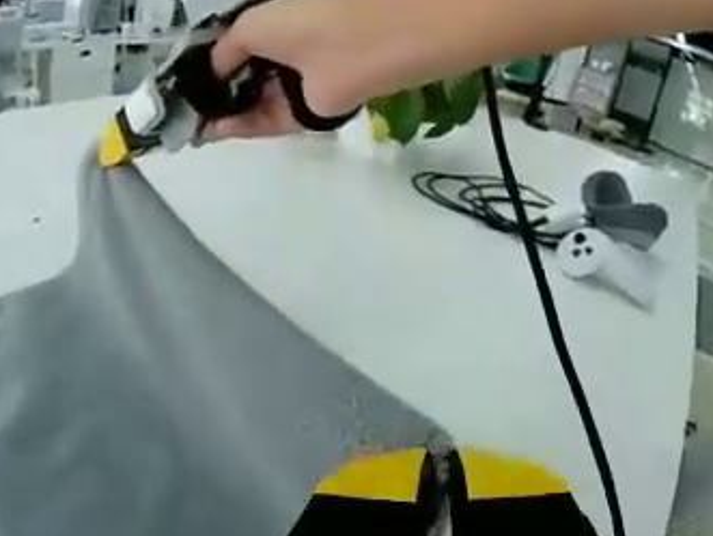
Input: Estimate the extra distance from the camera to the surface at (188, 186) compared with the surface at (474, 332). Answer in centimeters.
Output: 17.2
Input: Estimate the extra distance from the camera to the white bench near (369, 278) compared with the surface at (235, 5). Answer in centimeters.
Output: 23.0
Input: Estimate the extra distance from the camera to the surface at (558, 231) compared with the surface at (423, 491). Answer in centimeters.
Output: 48.6
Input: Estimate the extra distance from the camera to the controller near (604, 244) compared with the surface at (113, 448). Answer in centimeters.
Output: 26.6
